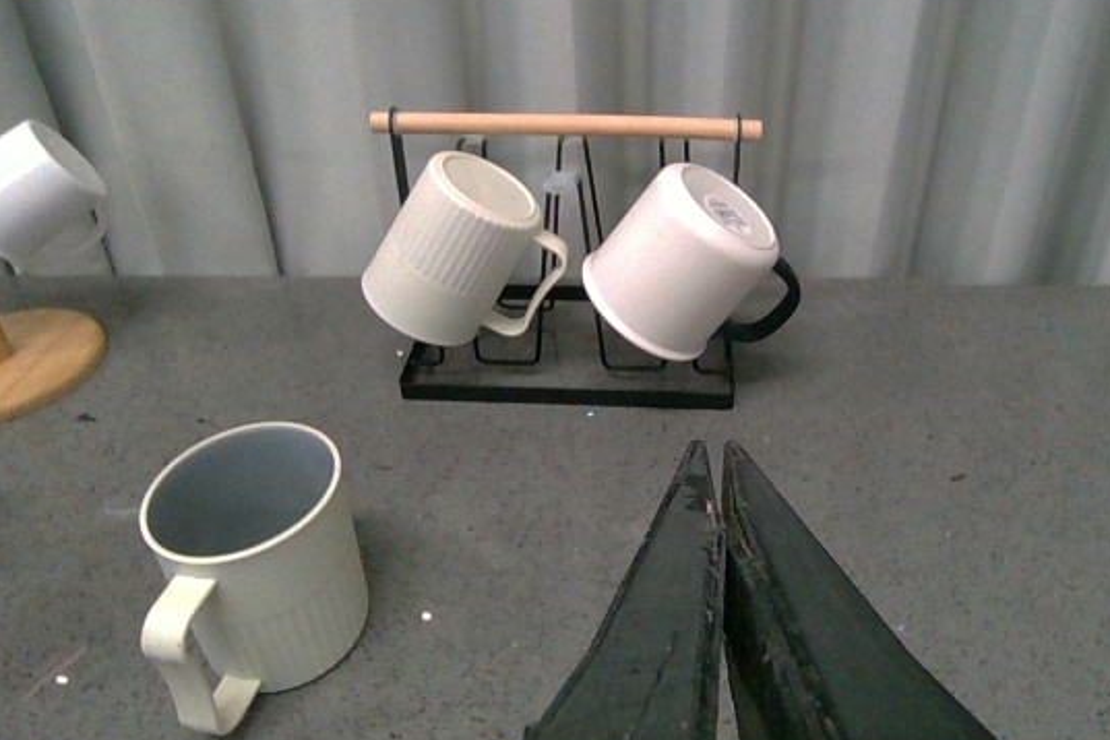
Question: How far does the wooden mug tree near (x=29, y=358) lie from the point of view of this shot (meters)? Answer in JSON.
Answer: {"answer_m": 0.583}

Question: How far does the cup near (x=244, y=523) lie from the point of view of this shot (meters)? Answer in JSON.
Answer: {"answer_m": 0.396}

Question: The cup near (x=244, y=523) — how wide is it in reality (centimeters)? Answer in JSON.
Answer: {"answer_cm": 8.4}

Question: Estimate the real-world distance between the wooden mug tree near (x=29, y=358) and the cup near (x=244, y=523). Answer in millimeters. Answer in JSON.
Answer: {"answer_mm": 311}

